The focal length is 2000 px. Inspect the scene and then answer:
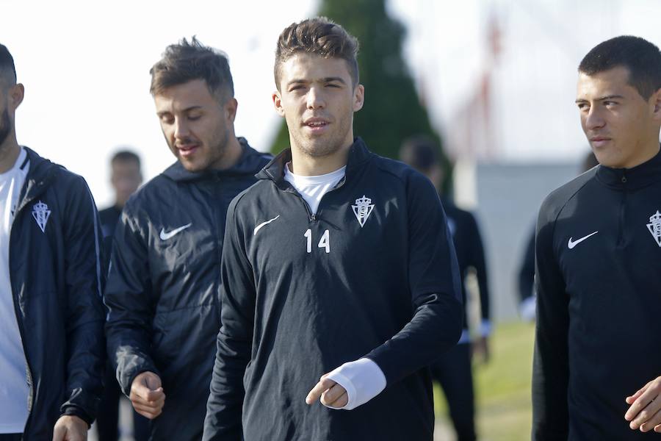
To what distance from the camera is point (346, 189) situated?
760 centimetres

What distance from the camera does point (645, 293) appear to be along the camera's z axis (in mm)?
7645

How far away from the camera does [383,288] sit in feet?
23.9

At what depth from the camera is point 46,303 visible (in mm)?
8859

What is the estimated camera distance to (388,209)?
740 cm

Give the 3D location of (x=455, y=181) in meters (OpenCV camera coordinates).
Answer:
(3.52, -1.11, 56.25)

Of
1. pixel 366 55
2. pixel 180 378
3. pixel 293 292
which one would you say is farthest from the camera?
pixel 366 55

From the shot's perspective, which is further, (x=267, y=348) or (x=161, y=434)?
(x=161, y=434)

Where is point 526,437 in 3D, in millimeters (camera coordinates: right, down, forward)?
(1937, 2147, 19781)

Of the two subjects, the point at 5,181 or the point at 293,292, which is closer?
the point at 293,292

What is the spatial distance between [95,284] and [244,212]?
150 cm

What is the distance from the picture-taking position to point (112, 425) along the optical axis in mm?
14461

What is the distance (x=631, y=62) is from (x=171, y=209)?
2.47m

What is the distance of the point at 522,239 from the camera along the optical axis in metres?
53.0

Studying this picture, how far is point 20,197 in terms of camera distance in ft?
29.5

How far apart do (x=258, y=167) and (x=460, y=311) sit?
2.60m

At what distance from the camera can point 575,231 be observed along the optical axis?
811 centimetres

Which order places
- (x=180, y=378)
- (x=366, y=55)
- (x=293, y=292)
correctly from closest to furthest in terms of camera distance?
(x=293, y=292), (x=180, y=378), (x=366, y=55)

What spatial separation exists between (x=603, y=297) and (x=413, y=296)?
98cm

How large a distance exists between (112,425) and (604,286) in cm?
724

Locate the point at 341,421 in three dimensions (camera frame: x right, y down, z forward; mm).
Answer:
(40, 708, 7043)

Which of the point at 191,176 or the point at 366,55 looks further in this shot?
the point at 366,55

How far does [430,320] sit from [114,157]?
433 inches
